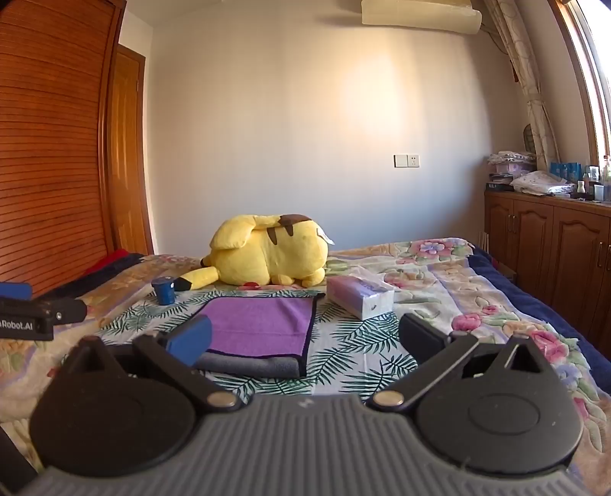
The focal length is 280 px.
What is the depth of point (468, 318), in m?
0.547
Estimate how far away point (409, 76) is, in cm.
155.6
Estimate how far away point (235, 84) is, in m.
1.692
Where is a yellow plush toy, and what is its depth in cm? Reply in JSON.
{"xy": [253, 248], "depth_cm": 85.8}
